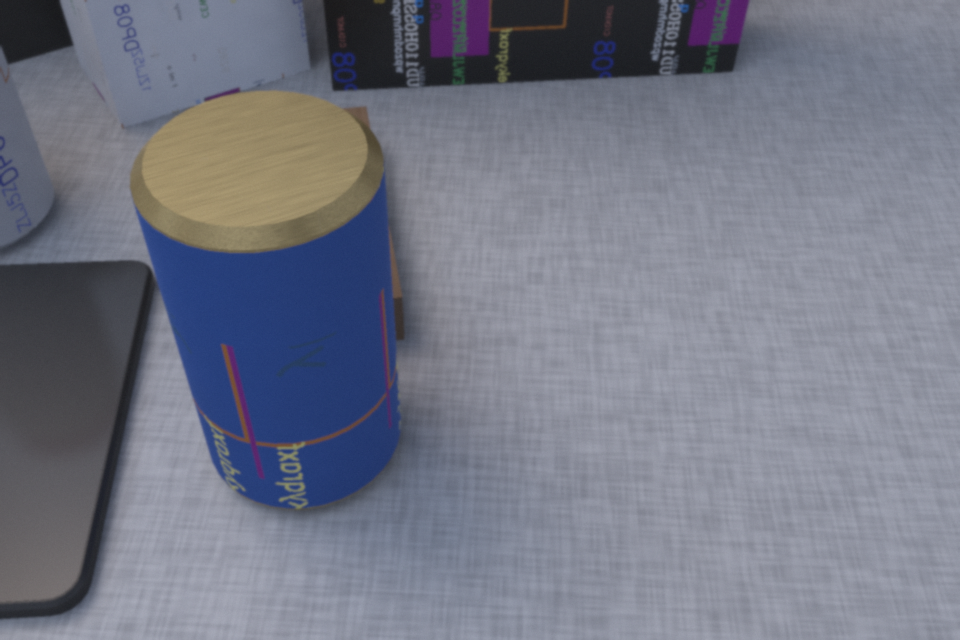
**Question:** Give the depth of the can @ (277, 290) relative to the camera.
**Answer:** 0.250 meters

**Question:** If I'm looking through this camera, how far away is the surface at (455, 455)?
**Answer:** 0.343 meters

**Question:** distance from the can @ (277, 290) to the surface at (497, 621)?
**Answer:** 0.125 meters

**Question:** What distance is the surface at (445, 13) from the camera at?
**Answer:** 0.469 meters

**Question:** Determine whether the surface at (815, 456) is positioned at a distance of less than 0.24 meters from the camera. Reply YES or NO.
**Answer:** NO

